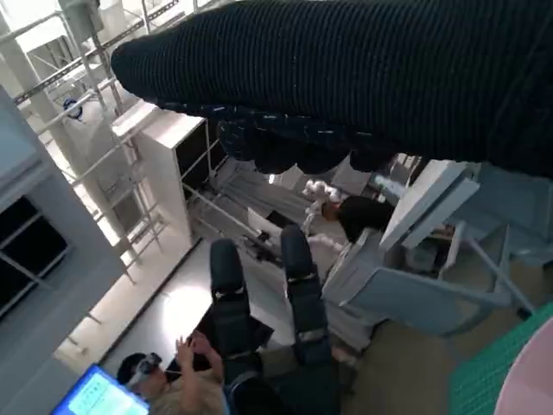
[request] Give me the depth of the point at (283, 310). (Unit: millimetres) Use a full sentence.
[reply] The distance from the camera to the point at (283, 310) is 4199 millimetres.
